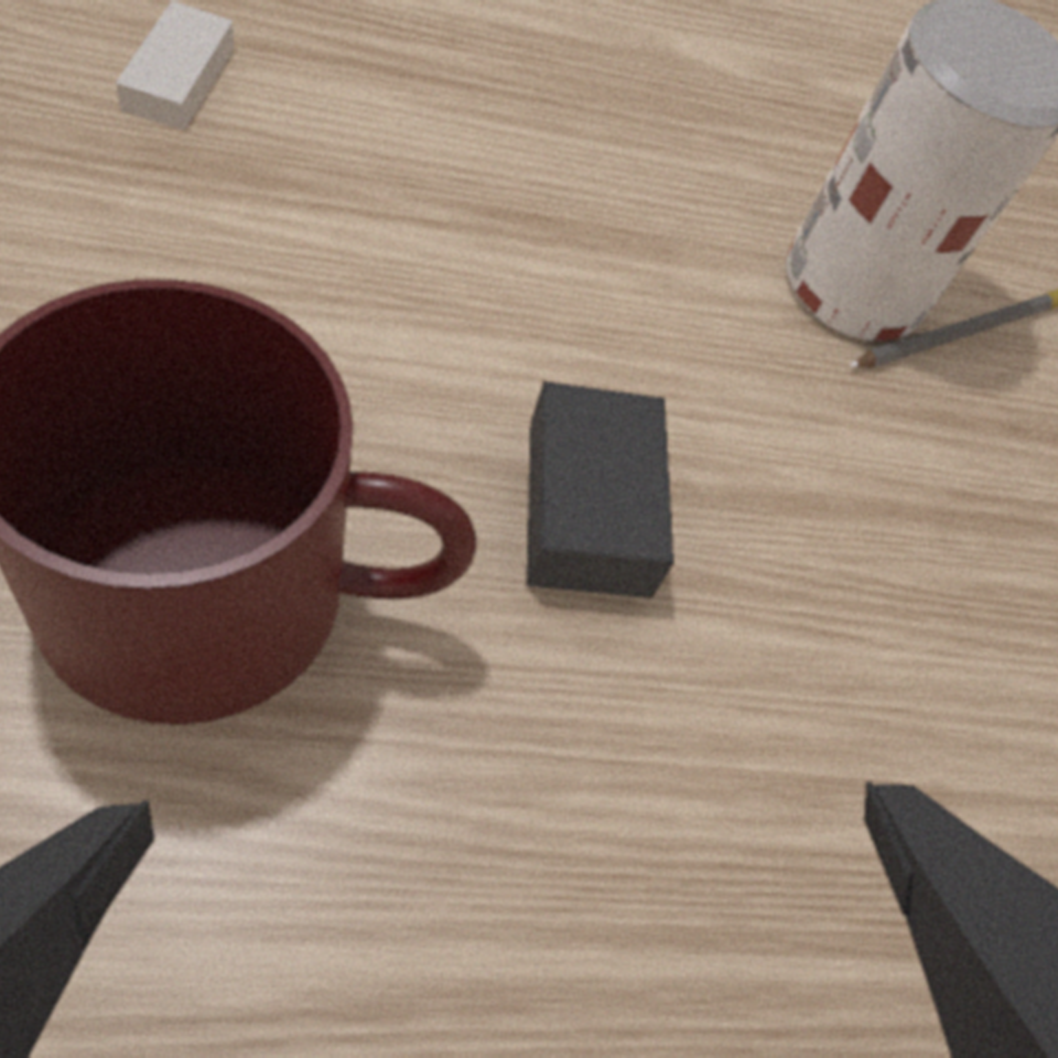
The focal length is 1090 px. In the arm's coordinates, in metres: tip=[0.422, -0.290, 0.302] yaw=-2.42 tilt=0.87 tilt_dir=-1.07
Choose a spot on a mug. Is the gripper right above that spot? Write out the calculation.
Mug: at (177, 481)
Spot straight below the gripper: (373, 1039)
Offset right in the image ≈ -0.075 m
Offset up in the image ≈ 0.162 m
Image right, in the arm's axes = (cos(yaw), sin(yaw)) = (cos(-2.42), sin(-2.42)) = (-0.751, -0.661)
Image up, in the arm's axes = (-sin(yaw), cos(yaw)) = (0.661, -0.751)
Move = offset right × image right + offset up × image up = -0.075 × (-0.751, -0.661) + 0.162 × (0.661, -0.751) = (0.163, -0.072) m
New position = tip + move = (0.422, -0.290) + (0.163, -0.072) = (0.585, -0.362) m
Distance to move = √(0.163² + (-0.072)²) = 0.178 m
Lined up (within 0.02 m)? 0.178 ≥ 0.02, so no
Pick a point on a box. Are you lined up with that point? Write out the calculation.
Box: at (598, 492)
Spot straight below the gripper: (373, 1039)
Offset right in the image ≈ 0.057 m
Offset up in the image ≈ 0.160 m
Image right, in the arm's axes = (cos(yaw), sin(yaw)) = (cos(-2.42), sin(-2.42)) = (-0.751, -0.661)
Image up, in the arm's axes = (-sin(yaw), cos(yaw)) = (0.661, -0.751)
Move = offset right × image right + offset up × image up = 0.057 × (-0.751, -0.661) + 0.160 × (0.661, -0.751) = (0.063, -0.158) m
New position = tip + move = (0.422, -0.290) + (0.063, -0.158) = (0.485, -0.448) m
Distance to move = √(0.063² + (-0.158)²) = 0.170 m
Lined up (within 0.02 m)? 0.170 ≥ 0.02, so no
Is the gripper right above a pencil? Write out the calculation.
Pencil: at (964, 329)
Spot straight below the gripper: (373, 1039)
Offset right in the image ≈ 0.227 m
Offset up in the image ≈ 0.280 m
Image right, in the arm's axes = (cos(yaw), sin(yaw)) = (cos(-2.42), sin(-2.42)) = (-0.751, -0.661)
Image up, in the arm's axes = (-sin(yaw), cos(yaw)) = (0.661, -0.751)
Move = offset right × image right + offset up × image up = 0.227 × (-0.751, -0.661) + 0.280 × (0.661, -0.751) = (0.015, -0.360) m
New position = tip + move = (0.422, -0.290) + (0.015, -0.360) = (0.437, -0.650) m
Distance to move = √(0.015² + (-0.360)²) = 0.360 m
Lined up (within 0.02 m)? 0.360 ≥ 0.02, so no
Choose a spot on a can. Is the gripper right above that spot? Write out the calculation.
Can: at (931, 166)
Spot straight below the gripper: (373, 1039)
Offset right in the image ≈ 0.165 m
Offset up in the image ≈ 0.272 m
Image right, in the arm's axes = (cos(yaw), sin(yaw)) = (cos(-2.42), sin(-2.42)) = (-0.751, -0.661)
Image up, in the arm's axes = (-sin(yaw), cos(yaw)) = (0.661, -0.751)
Move = offset right × image right + offset up × image up = 0.165 × (-0.751, -0.661) + 0.272 × (0.661, -0.751) = (0.056, -0.313) m
New position = tip + move = (0.422, -0.290) + (0.056, -0.313) = (0.478, -0.603) m
Distance to move = √(0.056² + (-0.313)²) = 0.318 m
Lined up (within 0.02 m)? 0.318 ≥ 0.02, so no
